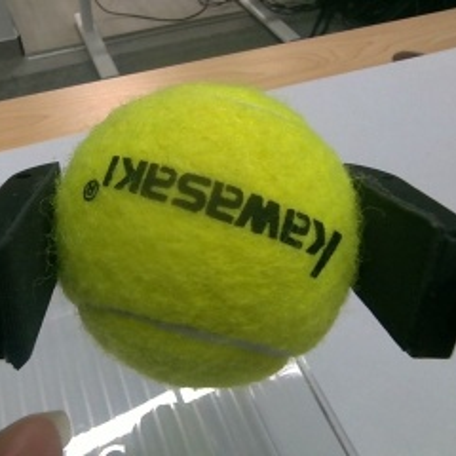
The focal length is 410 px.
The tennis ball is roughly 66 millimetres across.
From the lens, the tennis ball is about 77 millimetres away.
